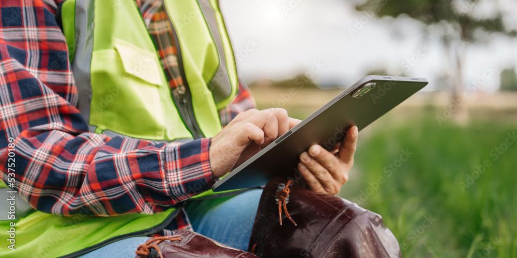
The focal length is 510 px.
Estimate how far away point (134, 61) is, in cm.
70.7
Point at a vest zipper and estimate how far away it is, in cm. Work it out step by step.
Pixel: (184, 93)
Opposite edges: (166, 11), (194, 138)
Size in pixels = √((194 - 166)² + (138 - 11)²) = 130 px
True size ≈ 20.3 cm
Distance from the camera = focal length × true size / size in pixels = 510 × 20.3 / 130 = 79.6 cm
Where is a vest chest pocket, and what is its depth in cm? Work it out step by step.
Pixel: (131, 94)
Opposite edges: (100, 50), (163, 139)
Size in pixels = √((163 - 100)² + (139 - 50)²) = 109 px
True size ≈ 14.9 cm
Distance from the camera = focal length × true size / size in pixels = 510 × 14.9 / 109 = 69.7 cm
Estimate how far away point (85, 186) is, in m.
0.589
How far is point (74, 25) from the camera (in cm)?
69.3
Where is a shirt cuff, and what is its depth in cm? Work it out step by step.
Pixel: (189, 168)
Opposite edges: (181, 200), (196, 140)
Size in pixels = √((196 - 181)² + (200 - 140)²) = 62 px
True size ≈ 7.3 cm
Distance from the camera = focal length × true size / size in pixels = 510 × 7.3 / 62 = 60.0 cm
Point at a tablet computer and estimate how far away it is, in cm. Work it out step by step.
Pixel: (322, 129)
Opposite edges: (215, 191), (423, 78)
Size in pixels = √((423 - 215)² + (191 - 78)²) = 237 px
True size ≈ 29.1 cm
Distance from the camera = focal length × true size / size in pixels = 510 × 29.1 / 237 = 62.6 cm
